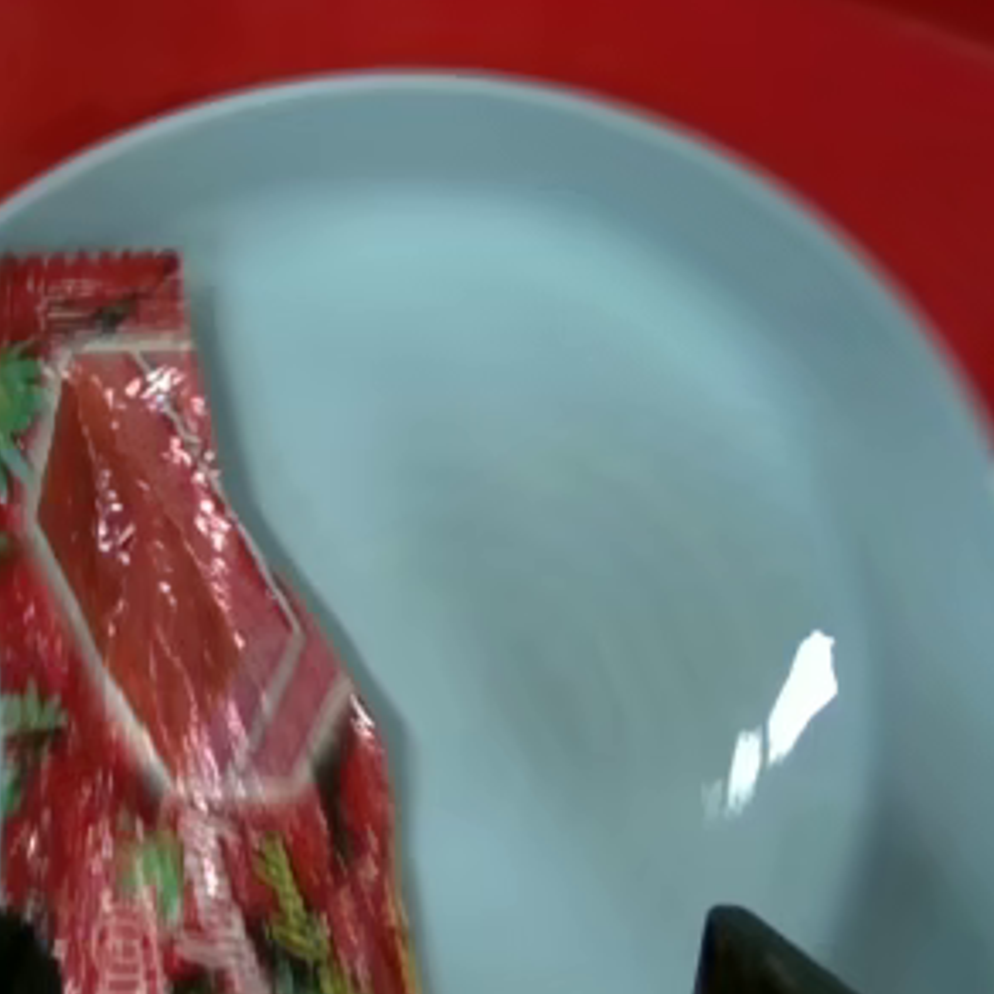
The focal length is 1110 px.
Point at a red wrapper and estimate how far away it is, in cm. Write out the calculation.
Pixel: (195, 873)
Edge pixels: (5, 745), (356, 698)
Apparent size = √((356 - 5)² + (745 - 698)²) = 354 px
True size ≈ 4.3 cm
Distance from the camera = focal length × true size / apparent size = 1110 × 4.3 / 354 = 13.5 cm
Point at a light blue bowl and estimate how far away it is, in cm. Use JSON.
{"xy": [614, 471], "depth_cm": 16.8}
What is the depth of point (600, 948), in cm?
16.8
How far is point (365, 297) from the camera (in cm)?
15.6
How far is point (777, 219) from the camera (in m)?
0.156
